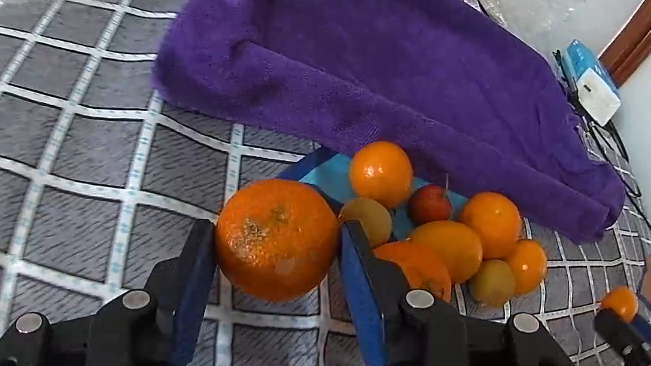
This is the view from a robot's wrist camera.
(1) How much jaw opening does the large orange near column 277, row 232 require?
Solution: ~3.7 cm
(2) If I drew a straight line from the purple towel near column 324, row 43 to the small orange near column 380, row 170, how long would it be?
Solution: ~10.9 cm
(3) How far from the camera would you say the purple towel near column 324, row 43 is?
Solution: ~23.9 cm
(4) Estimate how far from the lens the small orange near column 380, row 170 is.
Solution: ~16.5 cm
